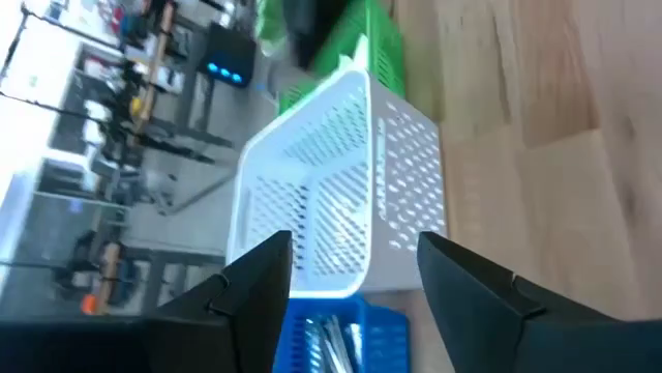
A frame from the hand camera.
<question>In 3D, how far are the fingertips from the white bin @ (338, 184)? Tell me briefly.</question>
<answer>About 9.5 in from the white bin.</answer>
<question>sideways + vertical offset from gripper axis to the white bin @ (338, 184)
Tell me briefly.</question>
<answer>Shift 0.2 in to the left and 2.3 in down.</answer>
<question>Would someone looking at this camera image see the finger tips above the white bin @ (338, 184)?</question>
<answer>No.</answer>
